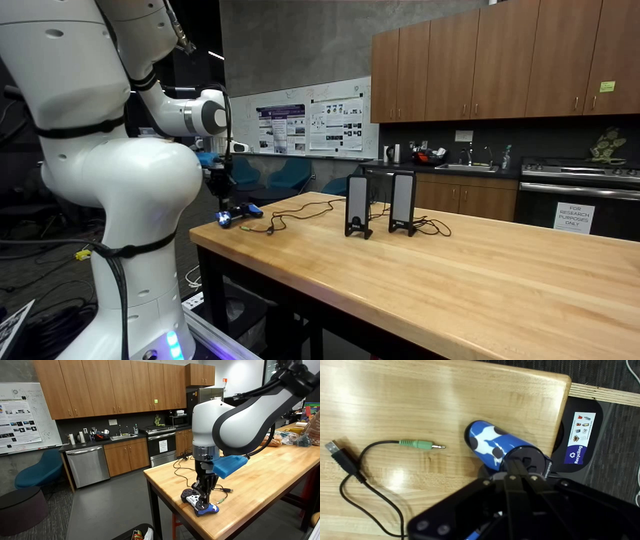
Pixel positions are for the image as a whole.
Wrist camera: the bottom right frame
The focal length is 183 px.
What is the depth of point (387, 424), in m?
0.21
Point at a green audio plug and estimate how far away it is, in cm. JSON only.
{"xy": [416, 444], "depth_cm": 20.4}
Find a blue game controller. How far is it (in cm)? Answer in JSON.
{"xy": [506, 446], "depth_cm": 16.8}
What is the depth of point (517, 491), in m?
0.10
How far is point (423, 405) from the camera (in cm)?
19.9
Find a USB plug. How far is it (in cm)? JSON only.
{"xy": [344, 461], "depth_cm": 20.5}
